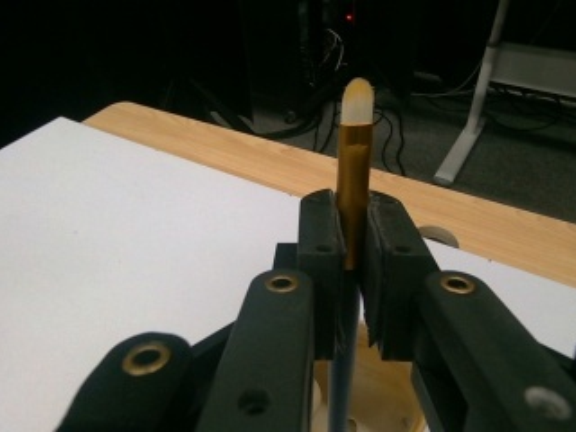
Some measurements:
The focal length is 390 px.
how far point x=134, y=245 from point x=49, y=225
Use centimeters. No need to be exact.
Roughly 11 cm
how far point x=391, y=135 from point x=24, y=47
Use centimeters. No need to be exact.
Roughly 131 cm
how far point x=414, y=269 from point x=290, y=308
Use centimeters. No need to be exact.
Roughly 3 cm
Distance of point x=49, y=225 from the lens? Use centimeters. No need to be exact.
Roughly 42 cm
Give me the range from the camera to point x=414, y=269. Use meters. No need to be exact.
Roughly 0.07 m
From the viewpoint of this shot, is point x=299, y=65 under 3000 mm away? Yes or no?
Yes
